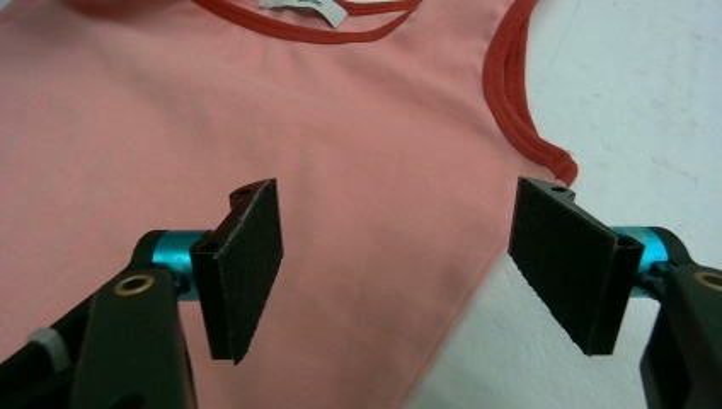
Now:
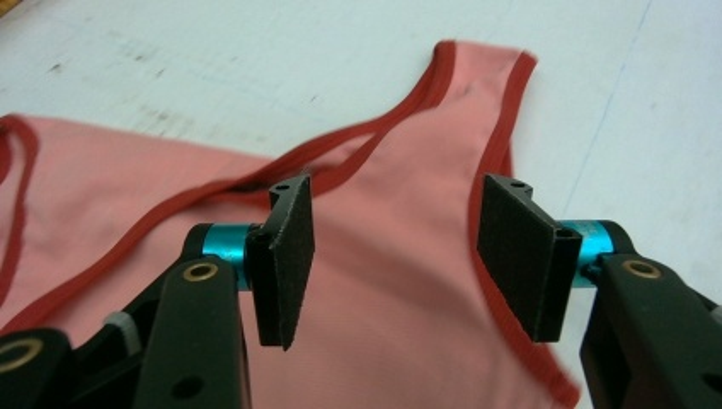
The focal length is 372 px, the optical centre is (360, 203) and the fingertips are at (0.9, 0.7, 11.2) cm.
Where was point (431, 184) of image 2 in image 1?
[454, 42]
